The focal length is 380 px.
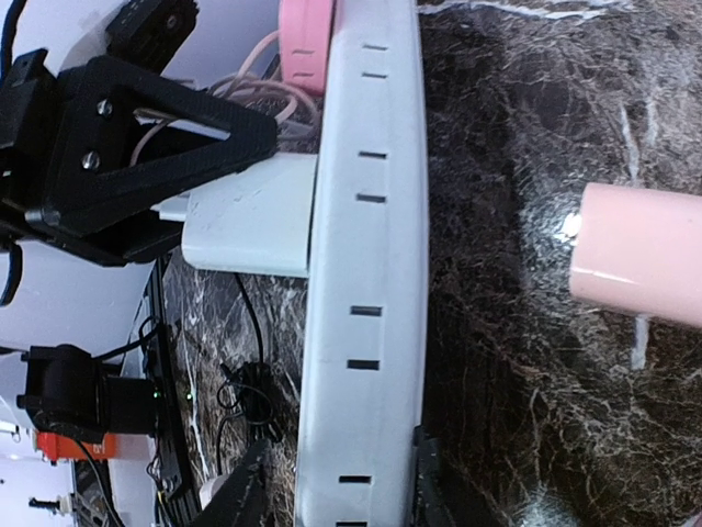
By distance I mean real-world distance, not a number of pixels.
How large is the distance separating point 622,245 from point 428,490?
0.067 m

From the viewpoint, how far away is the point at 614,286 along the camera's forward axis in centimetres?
6.3

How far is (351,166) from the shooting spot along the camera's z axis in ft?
0.346

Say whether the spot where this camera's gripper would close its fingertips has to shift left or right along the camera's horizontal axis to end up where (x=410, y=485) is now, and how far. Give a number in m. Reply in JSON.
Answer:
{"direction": "right", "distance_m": 0.018}

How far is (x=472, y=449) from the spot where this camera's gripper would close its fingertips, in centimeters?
5.4

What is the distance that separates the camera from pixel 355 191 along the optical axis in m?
0.103

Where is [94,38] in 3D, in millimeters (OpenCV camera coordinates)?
(-121, -111, 134)

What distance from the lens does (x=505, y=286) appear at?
0.123 meters

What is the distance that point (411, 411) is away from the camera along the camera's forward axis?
9.1 cm

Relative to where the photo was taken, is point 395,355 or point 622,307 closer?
point 622,307

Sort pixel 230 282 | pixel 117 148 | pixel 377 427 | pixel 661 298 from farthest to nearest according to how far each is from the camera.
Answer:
pixel 230 282, pixel 117 148, pixel 377 427, pixel 661 298

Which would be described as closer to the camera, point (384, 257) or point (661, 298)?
point (661, 298)

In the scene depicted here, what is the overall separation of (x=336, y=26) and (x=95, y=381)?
14.05 inches

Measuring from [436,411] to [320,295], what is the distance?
7.2cm

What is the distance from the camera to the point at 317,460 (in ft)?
0.289

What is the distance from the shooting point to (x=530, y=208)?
120mm

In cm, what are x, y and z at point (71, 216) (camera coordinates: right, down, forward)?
(-8.5, -1.5, 9.7)

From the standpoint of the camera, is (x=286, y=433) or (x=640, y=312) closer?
(x=640, y=312)

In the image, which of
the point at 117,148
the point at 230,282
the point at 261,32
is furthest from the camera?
the point at 261,32

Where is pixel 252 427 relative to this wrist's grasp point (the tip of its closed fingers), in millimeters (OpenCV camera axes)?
(-52, 43, 107)

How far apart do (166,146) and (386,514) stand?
0.473 feet

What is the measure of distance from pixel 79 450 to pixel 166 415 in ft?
1.466

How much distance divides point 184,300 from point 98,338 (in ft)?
1.117

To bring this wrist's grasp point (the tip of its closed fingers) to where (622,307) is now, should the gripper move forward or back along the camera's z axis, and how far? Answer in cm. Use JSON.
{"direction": "back", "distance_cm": 2.8}

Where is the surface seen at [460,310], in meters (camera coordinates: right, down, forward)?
(0.044, 0.017, 0.135)

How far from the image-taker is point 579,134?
10.8 cm

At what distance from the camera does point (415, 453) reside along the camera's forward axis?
88 millimetres
